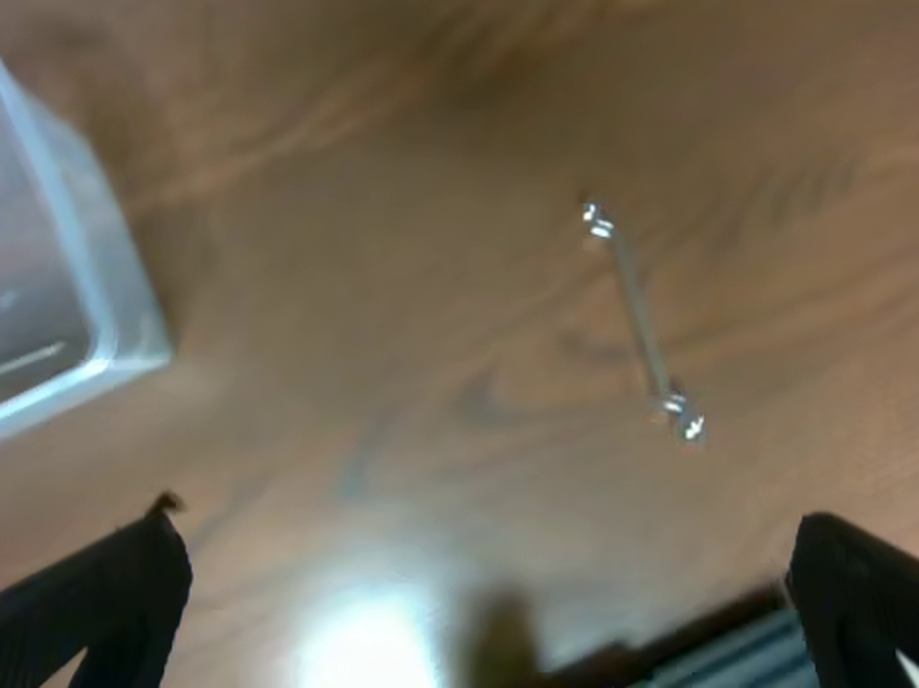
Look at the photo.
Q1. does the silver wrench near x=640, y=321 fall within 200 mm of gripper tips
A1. no

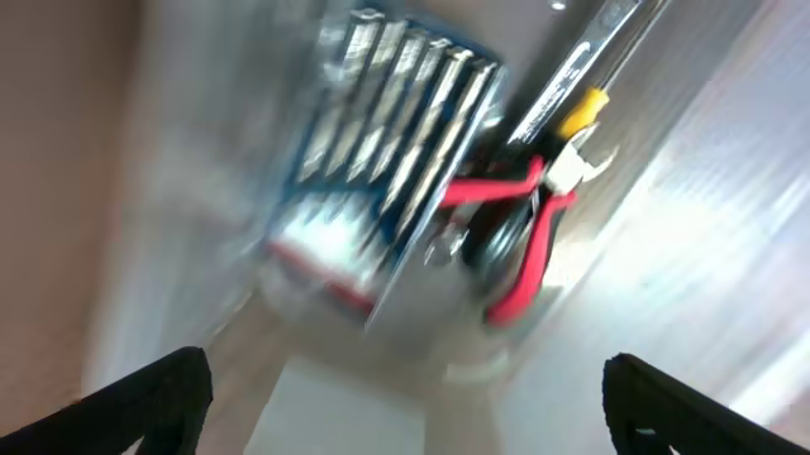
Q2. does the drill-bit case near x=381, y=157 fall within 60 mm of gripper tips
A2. no

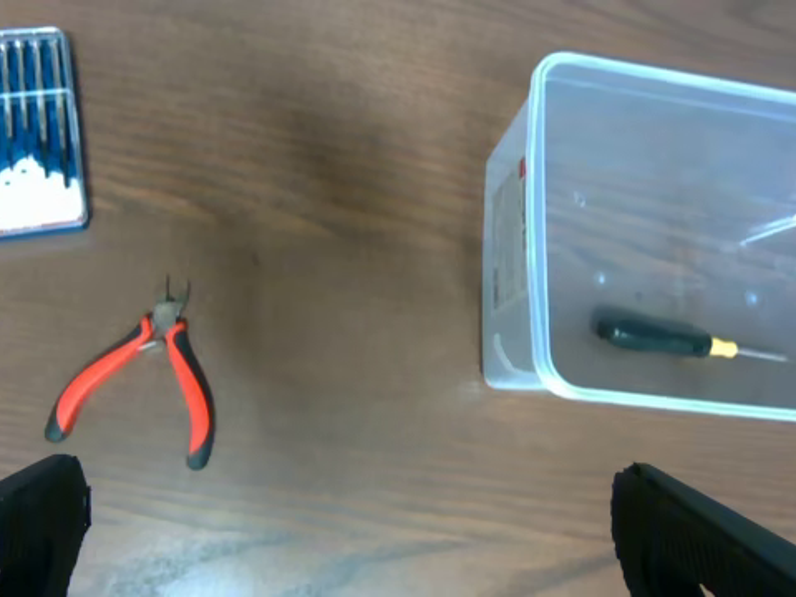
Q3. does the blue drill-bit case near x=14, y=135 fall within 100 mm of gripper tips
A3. no

